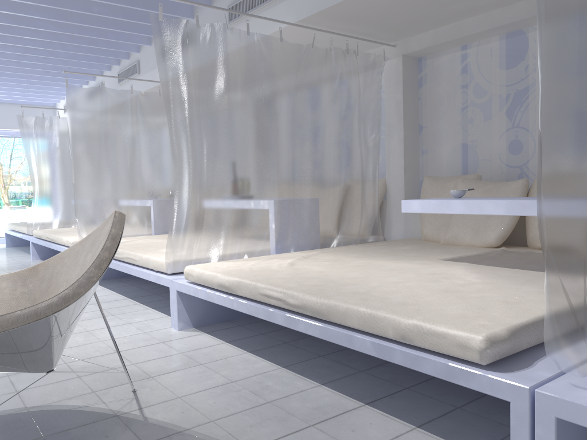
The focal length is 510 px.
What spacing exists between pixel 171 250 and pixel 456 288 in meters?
1.75

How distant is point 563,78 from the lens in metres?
1.34

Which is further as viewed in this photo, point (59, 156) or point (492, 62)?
point (59, 156)

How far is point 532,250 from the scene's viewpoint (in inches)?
122

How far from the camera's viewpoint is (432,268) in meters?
2.51

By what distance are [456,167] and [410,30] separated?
3.62 ft

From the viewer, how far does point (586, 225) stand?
1437mm

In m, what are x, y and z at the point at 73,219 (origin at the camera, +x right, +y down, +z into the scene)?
(-2.99, 0.00, 6.91)

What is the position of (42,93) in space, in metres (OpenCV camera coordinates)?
(-4.04, -2.04, 8.17)

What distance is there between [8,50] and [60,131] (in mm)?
1247

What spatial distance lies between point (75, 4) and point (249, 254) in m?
2.90

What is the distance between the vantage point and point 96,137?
490 cm

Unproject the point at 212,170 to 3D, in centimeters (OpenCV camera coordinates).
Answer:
(-51, -31, 321)

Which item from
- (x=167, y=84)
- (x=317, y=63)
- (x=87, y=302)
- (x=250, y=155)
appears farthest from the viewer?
(x=317, y=63)

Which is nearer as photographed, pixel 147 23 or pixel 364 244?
pixel 364 244

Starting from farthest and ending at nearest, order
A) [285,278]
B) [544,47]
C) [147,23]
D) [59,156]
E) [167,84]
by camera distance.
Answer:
[59,156] > [147,23] > [167,84] > [285,278] > [544,47]

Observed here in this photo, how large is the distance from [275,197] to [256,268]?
2.82ft

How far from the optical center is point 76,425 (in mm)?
1825

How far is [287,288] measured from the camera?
218 cm

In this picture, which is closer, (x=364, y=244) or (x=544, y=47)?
(x=544, y=47)

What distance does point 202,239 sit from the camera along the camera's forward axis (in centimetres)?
319

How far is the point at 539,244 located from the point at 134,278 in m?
3.58

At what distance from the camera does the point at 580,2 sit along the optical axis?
55.7 inches
